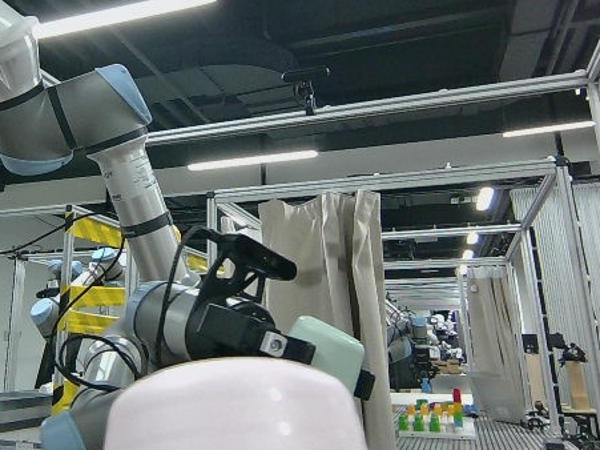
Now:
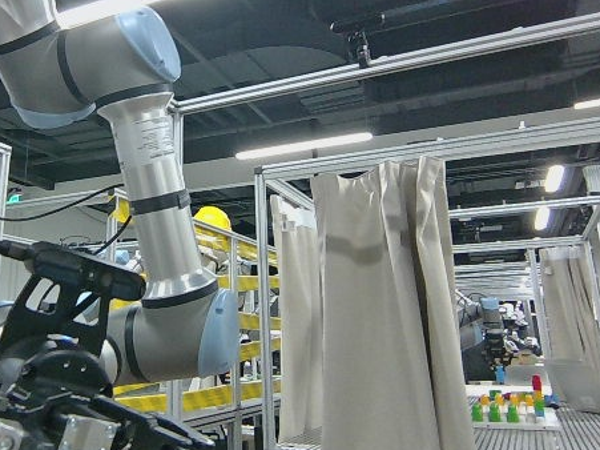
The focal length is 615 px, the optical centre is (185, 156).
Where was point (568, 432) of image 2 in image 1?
[483, 441]
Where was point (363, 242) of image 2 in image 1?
[305, 265]
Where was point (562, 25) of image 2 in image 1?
[480, 89]
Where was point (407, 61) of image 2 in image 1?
[349, 112]
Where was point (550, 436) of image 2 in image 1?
[466, 444]
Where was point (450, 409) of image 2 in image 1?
[376, 422]
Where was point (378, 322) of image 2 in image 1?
hidden
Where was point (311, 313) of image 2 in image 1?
hidden
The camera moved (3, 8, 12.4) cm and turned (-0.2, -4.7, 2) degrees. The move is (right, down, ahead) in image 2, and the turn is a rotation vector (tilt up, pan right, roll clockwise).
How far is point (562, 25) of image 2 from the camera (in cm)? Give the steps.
Same point in image 1: (480, 89)
Lens distortion: small
Corrected for the turn = (480, 89) rotated by (0.2, 4.7, -2) degrees = (542, 72)
Shift in y = 72 - 25 = 47 px
Pixels from centre = 72 - 156 = -84 px
Depth = (focal length * move down - pixels from centre * move ahead) / shift = (615 * 8 - (-84) * 12.4) / 47 = (4920 - (-1041.6)) / 47 = 5961.6 / 47 = 126.8 cm
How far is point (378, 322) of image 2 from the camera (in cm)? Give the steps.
Same point in image 1: hidden, so can't triangulate
Depth by eye ≈ 186.8 cm
